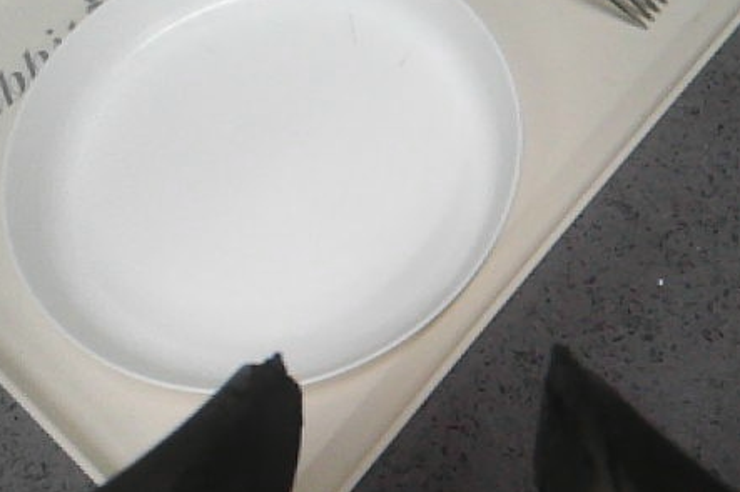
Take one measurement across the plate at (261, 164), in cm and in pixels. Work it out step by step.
Physical span: about 18.3 cm
Opposite edges: (3, 185), (519, 141)
Span in pixels = sqrt((519 - 3)^2 + (185 - 141)^2) = 518 px
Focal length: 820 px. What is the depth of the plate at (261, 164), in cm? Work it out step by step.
Depth = focal length * physical span / span in pixels = 820 * 18.3 / 518 = 29.0 cm
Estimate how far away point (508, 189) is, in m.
0.280
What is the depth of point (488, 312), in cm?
27.0
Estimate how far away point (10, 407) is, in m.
0.278
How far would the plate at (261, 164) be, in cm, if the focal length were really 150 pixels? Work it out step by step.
Depth = focal length * physical span / span in pixels = 150 * 18.3 / 518 = 5.3 cm
